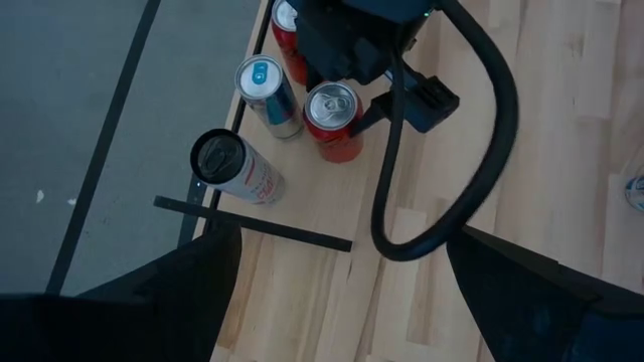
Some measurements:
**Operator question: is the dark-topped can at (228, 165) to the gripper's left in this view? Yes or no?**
Yes.

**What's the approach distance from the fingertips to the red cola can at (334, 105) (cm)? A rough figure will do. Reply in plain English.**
Measured along the approach axis, the fingertips are short of the red cola can at (334, 105) by 25 cm.

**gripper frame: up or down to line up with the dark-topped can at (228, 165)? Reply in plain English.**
For pointing at the dark-topped can at (228, 165), the required vertical shift in the end effector's frame is down.

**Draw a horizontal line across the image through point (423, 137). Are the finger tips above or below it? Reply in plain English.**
In the image, the finger tips are below point (423, 137).

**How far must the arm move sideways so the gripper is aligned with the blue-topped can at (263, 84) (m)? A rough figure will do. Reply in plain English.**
The arm's lateral step to align the jaws with the blue-topped can at (263, 84) is 0.07 m to the left.

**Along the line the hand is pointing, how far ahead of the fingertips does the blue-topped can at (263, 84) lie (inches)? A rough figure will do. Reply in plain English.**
Depth-wise, along the approach, the blue-topped can at (263, 84) lies in front of the fingers by 10 in.

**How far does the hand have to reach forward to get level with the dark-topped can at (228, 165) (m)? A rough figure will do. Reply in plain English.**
The gripper's remaining advance to be level with the dark-topped can at (228, 165) is 0.19 m.

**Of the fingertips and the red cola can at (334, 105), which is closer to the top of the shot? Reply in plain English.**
The red cola can at (334, 105) is nearer the top of the shot than the fingertips.

